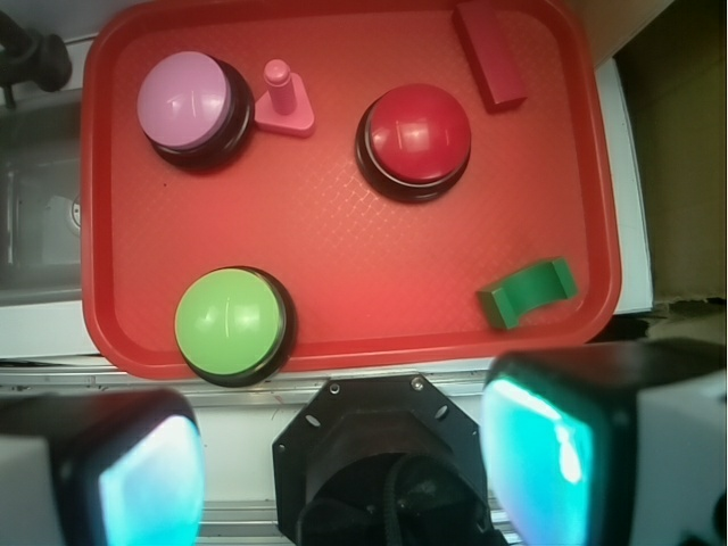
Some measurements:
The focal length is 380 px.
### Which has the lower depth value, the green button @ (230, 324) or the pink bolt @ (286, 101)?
The green button.

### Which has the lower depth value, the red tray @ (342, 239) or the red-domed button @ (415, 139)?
The red-domed button.

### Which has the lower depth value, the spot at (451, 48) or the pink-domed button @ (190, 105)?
The pink-domed button @ (190, 105).

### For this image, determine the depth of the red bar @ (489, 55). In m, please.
0.289 metres.

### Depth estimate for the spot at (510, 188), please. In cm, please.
29.7 centimetres.

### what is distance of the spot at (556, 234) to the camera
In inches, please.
11.7 inches.

